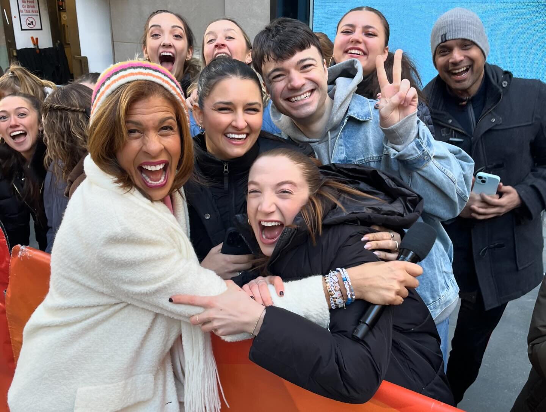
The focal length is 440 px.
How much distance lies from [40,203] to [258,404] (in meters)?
2.68

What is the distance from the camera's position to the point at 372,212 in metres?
1.60

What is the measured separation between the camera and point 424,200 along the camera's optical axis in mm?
2006

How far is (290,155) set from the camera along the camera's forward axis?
5.95ft

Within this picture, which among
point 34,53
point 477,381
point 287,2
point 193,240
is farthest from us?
point 34,53

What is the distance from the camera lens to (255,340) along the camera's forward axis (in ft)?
4.49

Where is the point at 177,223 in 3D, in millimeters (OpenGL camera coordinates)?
(-350, -65, -1589)

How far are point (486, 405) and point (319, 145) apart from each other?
2.21 m

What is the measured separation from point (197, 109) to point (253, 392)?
4.27 ft

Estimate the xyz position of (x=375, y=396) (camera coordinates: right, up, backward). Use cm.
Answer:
(34, -63, -144)

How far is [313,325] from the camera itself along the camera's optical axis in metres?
1.38

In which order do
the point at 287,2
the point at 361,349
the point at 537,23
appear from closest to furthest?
1. the point at 361,349
2. the point at 537,23
3. the point at 287,2

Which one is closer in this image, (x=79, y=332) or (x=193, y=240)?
(x=79, y=332)

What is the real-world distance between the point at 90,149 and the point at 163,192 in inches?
11.7

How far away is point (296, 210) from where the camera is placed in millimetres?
1695

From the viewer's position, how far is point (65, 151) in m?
2.71

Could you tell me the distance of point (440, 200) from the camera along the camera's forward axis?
1977 mm

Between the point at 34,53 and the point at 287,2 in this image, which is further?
the point at 34,53

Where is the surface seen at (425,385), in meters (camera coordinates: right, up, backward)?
(0.54, -0.64, -1.54)

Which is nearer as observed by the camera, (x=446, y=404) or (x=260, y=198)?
(x=446, y=404)

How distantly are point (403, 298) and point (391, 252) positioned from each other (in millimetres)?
196

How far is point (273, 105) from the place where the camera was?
2.38 metres

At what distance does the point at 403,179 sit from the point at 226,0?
565 centimetres
